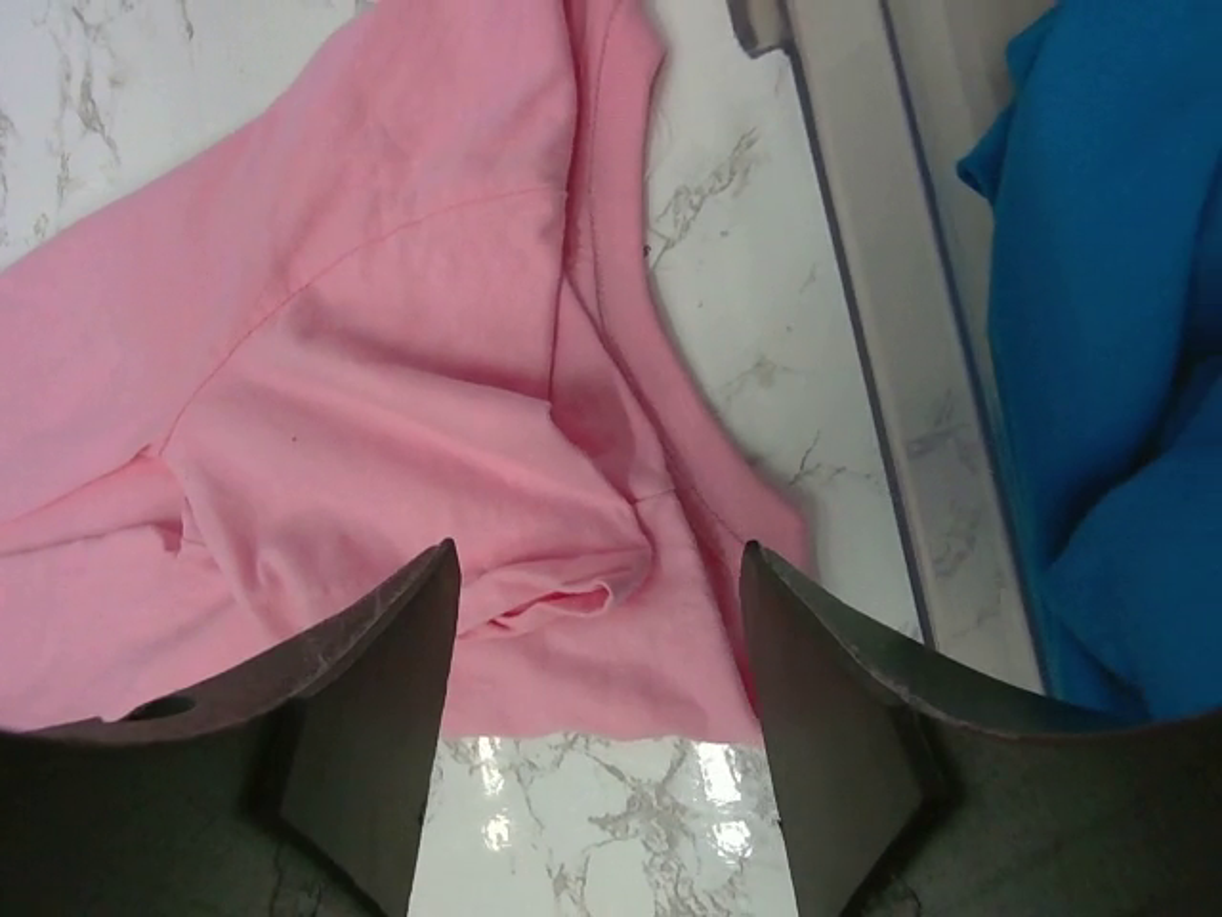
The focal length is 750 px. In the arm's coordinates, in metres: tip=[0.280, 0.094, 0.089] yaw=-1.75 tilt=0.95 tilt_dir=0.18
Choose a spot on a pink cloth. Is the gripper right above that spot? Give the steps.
Pink cloth: pixel (363, 339)
Where the gripper would land: (713, 532)
Gap right in the image ≈ -0.131 m
Gap up in the image ≈ 0.067 m
Image right, in the arm's axes = (cos(yaw), sin(yaw)) = (cos(-1.75), sin(-1.75)) = (-0.178, -0.984)
Image up, in the arm's axes = (-sin(yaw), cos(yaw)) = (0.984, -0.178)
Move = gap right * image right + gap up * image up = -0.131 * (-0.178, -0.984) + 0.067 * (0.984, -0.178) = (0.089, 0.117) m
Goal = tip + move = (0.280, 0.094) + (0.089, 0.117) = (0.369, 0.211) m
Distance to move = sqrt(0.089^2 + 0.117^2) = 0.147 m
Lined up (within 0.02 m)? 0.147 >= 0.02, so no
